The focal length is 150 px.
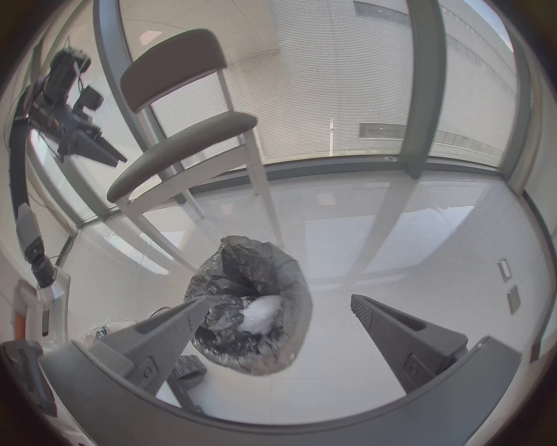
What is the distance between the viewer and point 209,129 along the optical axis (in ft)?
0.778

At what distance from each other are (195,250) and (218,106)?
0.729 meters

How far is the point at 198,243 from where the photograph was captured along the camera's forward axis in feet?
2.184

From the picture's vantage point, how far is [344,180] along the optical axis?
75.1 centimetres

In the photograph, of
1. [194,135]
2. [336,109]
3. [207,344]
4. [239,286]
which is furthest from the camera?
[336,109]

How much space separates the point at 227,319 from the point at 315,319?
28.0cm

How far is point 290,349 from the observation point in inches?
7.76

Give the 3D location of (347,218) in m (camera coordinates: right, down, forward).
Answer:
(0.289, -0.019, 0.592)

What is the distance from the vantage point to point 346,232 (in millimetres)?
553

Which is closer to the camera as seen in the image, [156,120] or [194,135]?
[194,135]

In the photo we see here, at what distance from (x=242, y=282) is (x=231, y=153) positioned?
26.9 cm

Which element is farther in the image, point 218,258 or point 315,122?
point 315,122

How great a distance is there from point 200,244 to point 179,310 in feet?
2.227

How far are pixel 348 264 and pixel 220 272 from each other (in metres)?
0.404

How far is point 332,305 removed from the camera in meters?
0.402

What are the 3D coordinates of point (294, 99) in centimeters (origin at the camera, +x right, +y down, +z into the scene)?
(8.1, -60.1, 59.6)

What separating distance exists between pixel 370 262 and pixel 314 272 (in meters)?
0.199

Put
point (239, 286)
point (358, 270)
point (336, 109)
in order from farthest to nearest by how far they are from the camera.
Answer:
point (336, 109)
point (358, 270)
point (239, 286)

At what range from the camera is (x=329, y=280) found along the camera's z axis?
45.3cm

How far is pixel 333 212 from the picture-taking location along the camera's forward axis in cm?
62.5

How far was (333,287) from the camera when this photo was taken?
43.6 cm

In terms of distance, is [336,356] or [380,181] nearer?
[336,356]

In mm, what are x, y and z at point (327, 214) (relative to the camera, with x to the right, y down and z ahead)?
(215, -38, 628)
